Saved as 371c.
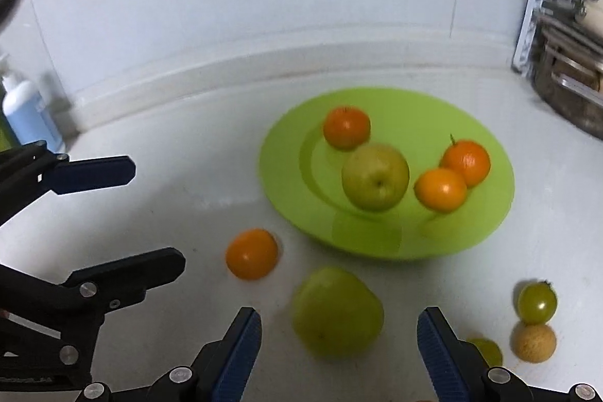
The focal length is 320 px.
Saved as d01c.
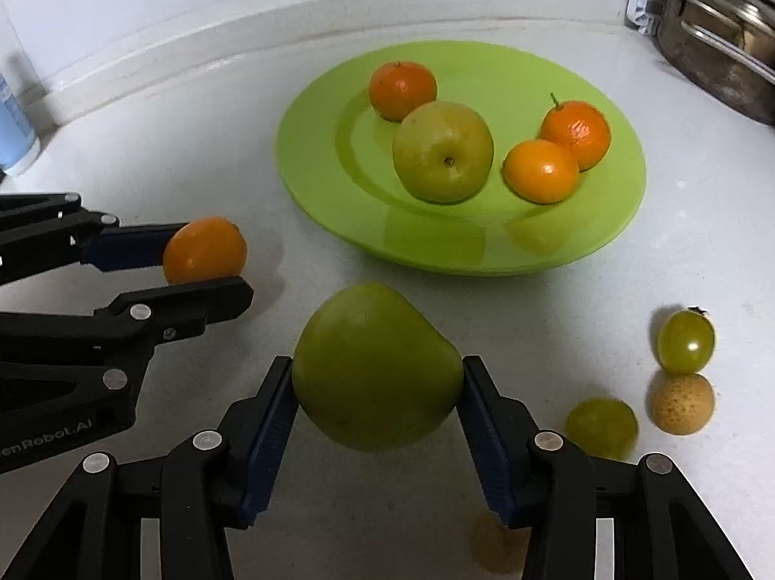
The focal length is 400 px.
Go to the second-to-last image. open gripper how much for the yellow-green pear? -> About 4.7 centimetres
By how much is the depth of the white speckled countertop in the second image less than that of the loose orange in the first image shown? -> 8.1 centimetres
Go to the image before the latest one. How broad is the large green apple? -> About 4.9 centimetres
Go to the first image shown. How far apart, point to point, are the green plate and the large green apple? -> About 14.1 centimetres
